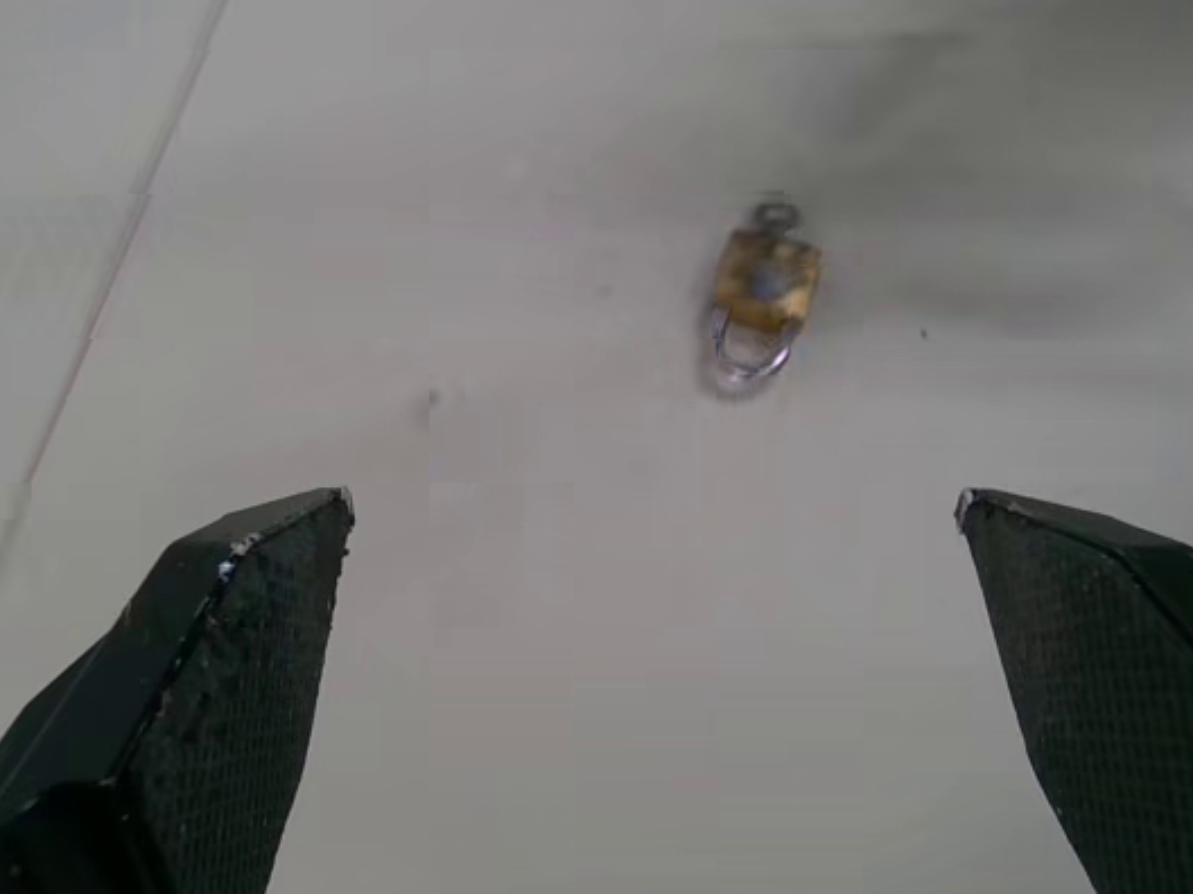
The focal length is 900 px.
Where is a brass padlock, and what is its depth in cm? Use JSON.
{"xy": [767, 278], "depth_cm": 21.1}
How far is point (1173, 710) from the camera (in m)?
0.07
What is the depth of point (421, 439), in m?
0.20
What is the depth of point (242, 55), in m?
0.27
